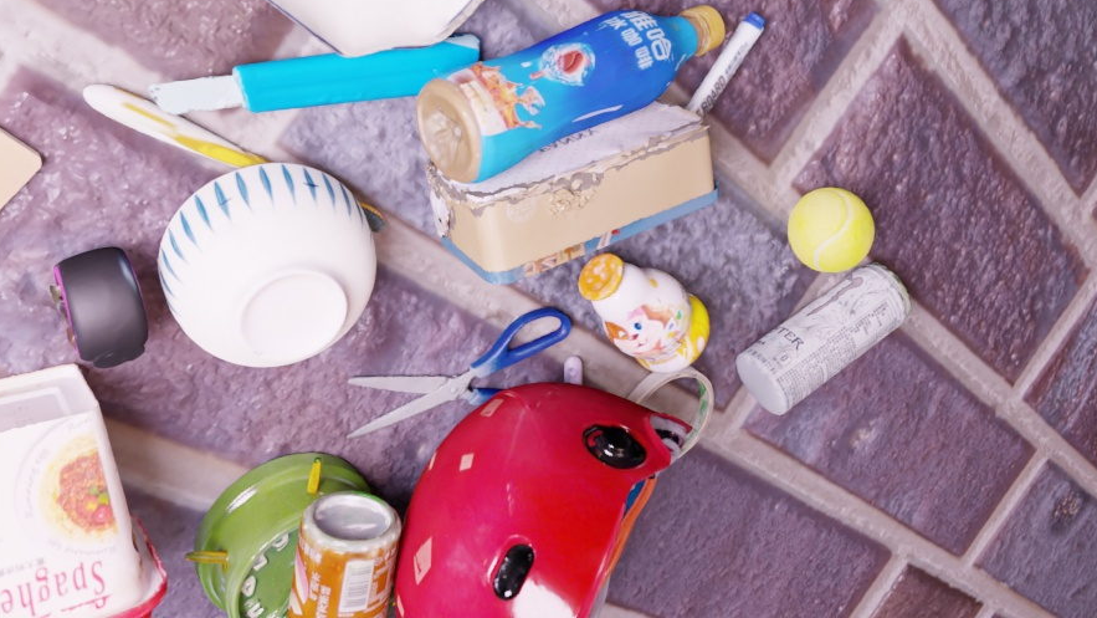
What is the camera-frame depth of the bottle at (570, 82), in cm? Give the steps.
Opposite edges: (422, 143), (725, 26)
Real size across the line of sight ≈ 19.7 cm
Apparent size = √((725 - 422)² + (143 - 26)²) = 325 px
Focal length ≈ 1140 px
Depth = focal length × real size / apparent size = 1140 × 19.7 / 325 = 69.1 cm
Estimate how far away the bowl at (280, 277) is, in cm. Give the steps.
Opposite edges: (157, 265), (376, 265)
Real size across the line of sight ≈ 11.9 cm
Apparent size = 376 - 157 = 219 px
Depth = focal length × real size / apparent size = 1140 × 11.9 / 219 = 61.9 cm
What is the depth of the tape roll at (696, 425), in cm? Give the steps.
Opposite edges: (648, 375), (696, 442)
Real size across the line of sight ≈ 6.5 cm
Apparent size = √((696 - 648)² + (442 - 375)²) = 82 px
Depth = focal length × real size / apparent size = 1140 × 6.5 / 82 = 90.4 cm
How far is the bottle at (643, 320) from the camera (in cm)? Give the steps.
Opposite edges: (589, 260), (696, 359)
Real size across the line of sight ≈ 10.2 cm
Apparent size = √((696 - 589)² + (359 - 260)²) = 146 px
Depth = focal length × real size / apparent size = 1140 × 10.2 / 146 = 79.6 cm
